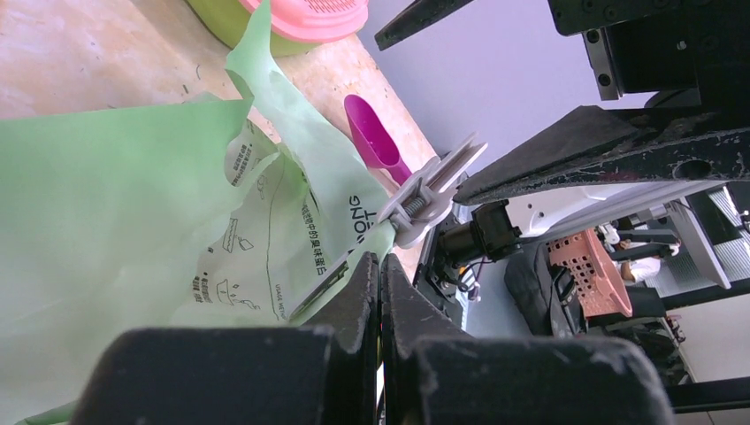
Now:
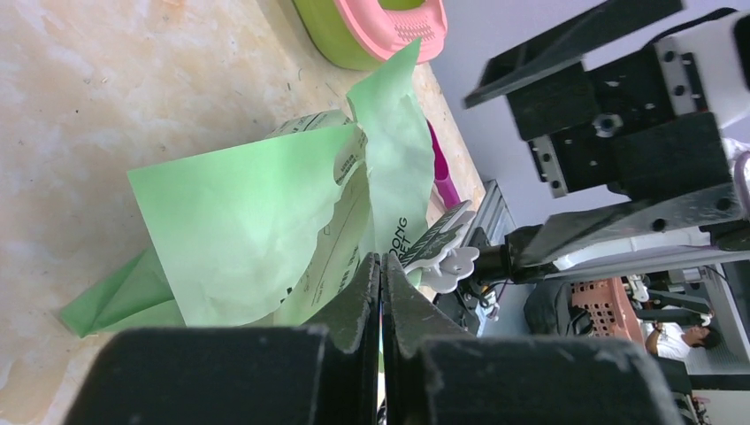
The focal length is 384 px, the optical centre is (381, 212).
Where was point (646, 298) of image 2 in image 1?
[617, 240]
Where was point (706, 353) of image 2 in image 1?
[672, 275]
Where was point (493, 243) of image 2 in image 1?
[461, 219]
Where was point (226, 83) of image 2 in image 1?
[93, 98]
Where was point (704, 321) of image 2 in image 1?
[673, 251]
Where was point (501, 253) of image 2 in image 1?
[471, 230]
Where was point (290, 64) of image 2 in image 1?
[183, 61]
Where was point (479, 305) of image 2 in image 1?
[459, 291]
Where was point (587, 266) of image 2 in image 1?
[559, 224]
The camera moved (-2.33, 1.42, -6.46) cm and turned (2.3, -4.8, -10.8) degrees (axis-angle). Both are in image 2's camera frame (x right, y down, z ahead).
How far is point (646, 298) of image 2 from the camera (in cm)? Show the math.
In image 1: (617, 240)
Lens distortion: small
Without the rotation = (617, 240) rotated by (-2.3, 4.8, 10.8) degrees = (654, 307)
Parallax in y = 307 - 298 = 9 px, too small to triangulate
Depth by eye ≈ 127.7 cm
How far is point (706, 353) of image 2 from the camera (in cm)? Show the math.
In image 1: (672, 275)
Lens distortion: small
Without the rotation = (672, 275) rotated by (-2.3, 4.8, 10.8) degrees = (709, 357)
Parallax in y = 357 - 353 = 4 px, too small to triangulate
Depth by eye ≈ 351.6 cm
